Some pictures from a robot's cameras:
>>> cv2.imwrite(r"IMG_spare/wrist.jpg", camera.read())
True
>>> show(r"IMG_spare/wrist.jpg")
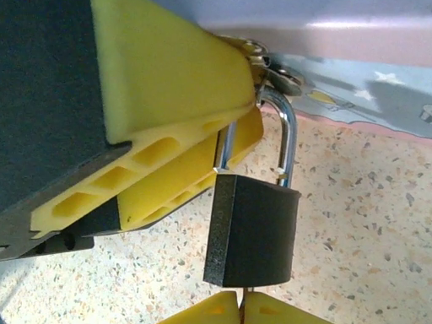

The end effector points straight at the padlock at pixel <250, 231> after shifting 0.002 meters to the right and 0.024 meters up.
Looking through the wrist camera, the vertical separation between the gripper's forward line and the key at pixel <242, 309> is 0.010 meters up.
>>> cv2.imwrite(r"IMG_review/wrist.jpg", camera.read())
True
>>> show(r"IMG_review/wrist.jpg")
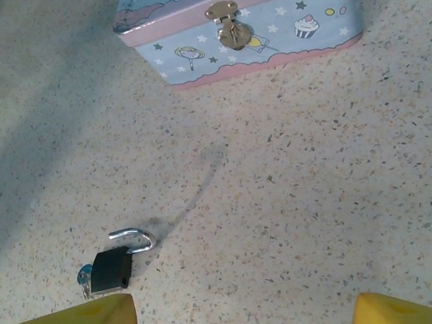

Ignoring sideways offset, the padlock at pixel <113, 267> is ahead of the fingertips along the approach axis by 0.122 meters.
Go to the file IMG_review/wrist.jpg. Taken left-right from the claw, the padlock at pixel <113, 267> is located 0.094 meters to the left.
